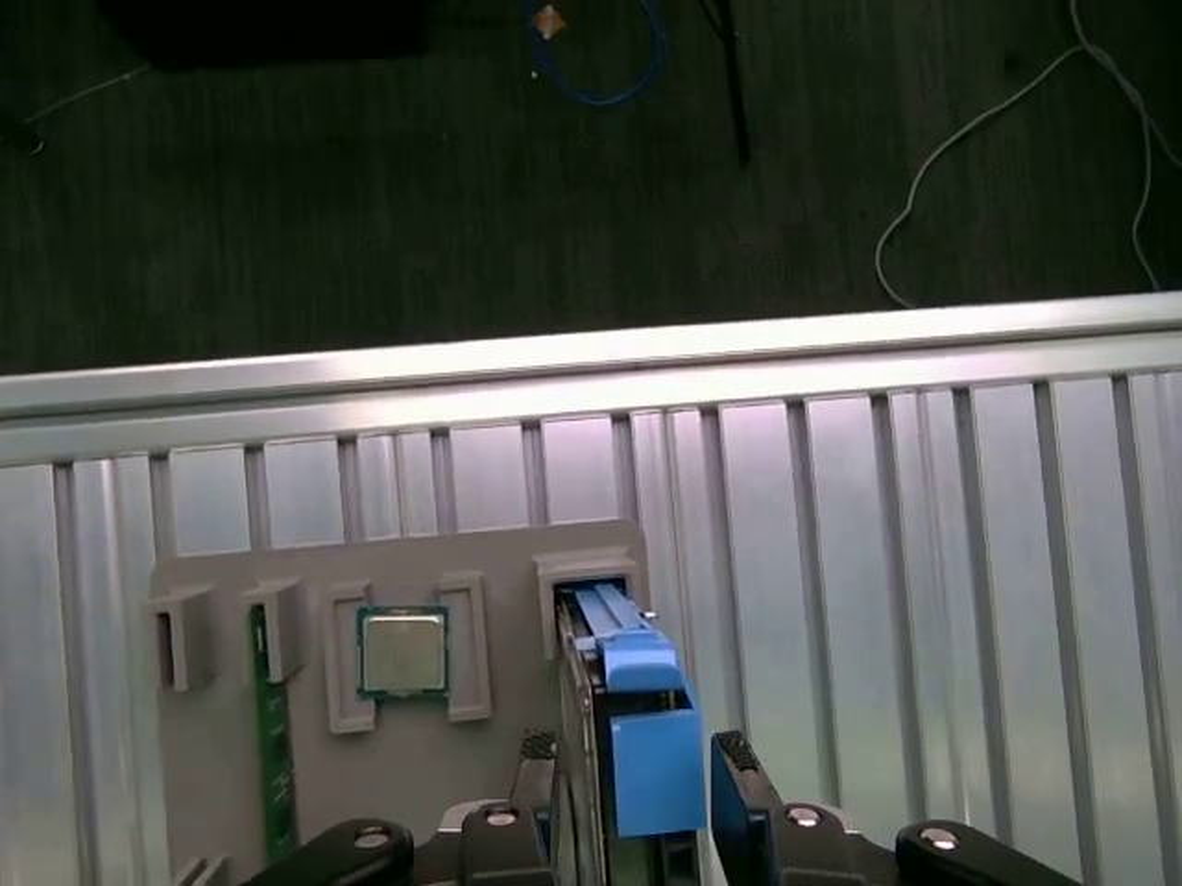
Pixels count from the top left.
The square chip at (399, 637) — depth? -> Estimated at 0.294 metres.
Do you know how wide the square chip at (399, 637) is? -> My estimate is 0.035 metres.
